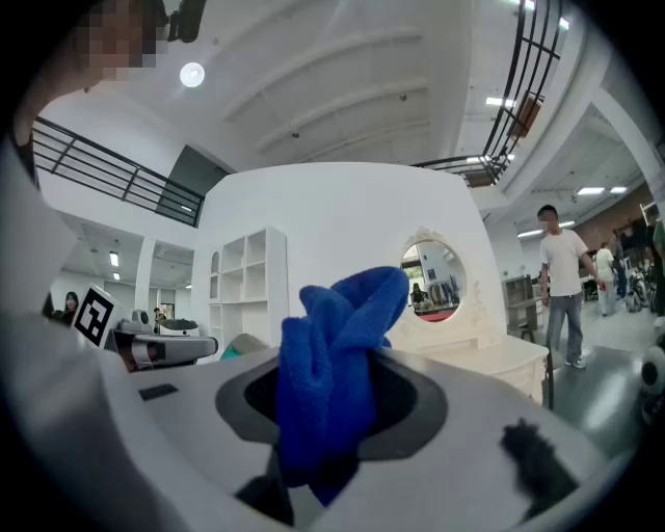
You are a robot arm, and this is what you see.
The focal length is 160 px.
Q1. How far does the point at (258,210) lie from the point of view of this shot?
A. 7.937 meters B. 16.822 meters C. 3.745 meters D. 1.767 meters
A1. D. 1.767 meters

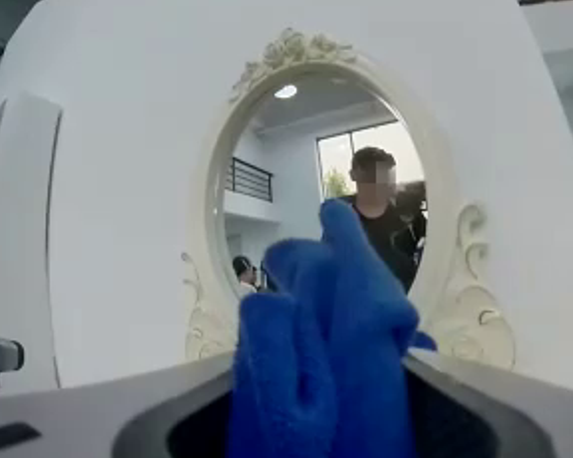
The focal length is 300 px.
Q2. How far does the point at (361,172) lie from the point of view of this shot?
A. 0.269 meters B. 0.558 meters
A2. B. 0.558 meters

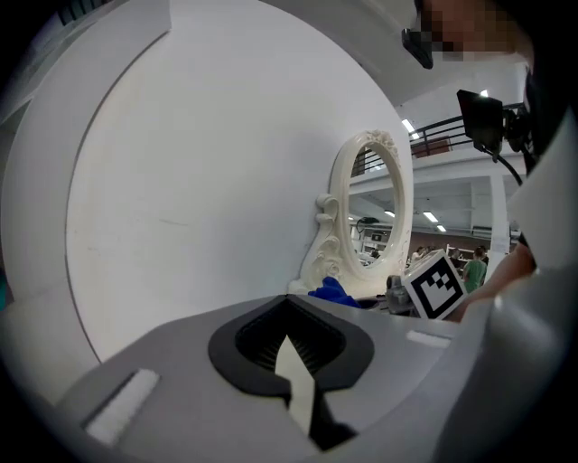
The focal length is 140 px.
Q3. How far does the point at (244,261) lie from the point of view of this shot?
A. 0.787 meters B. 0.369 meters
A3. B. 0.369 meters

